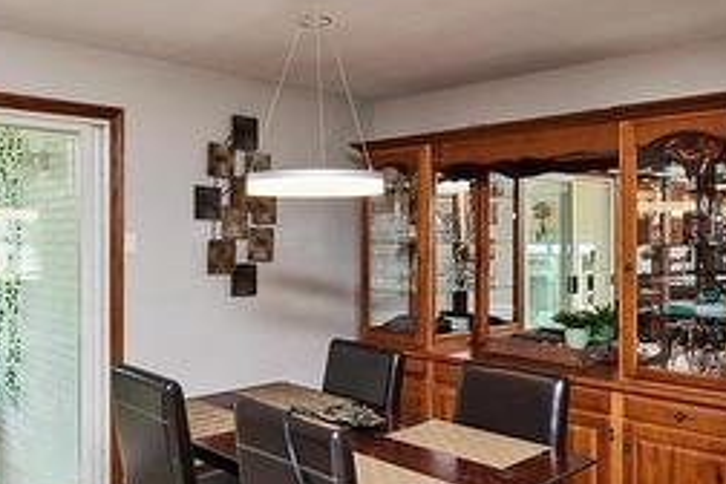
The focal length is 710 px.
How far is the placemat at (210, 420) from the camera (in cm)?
272.3
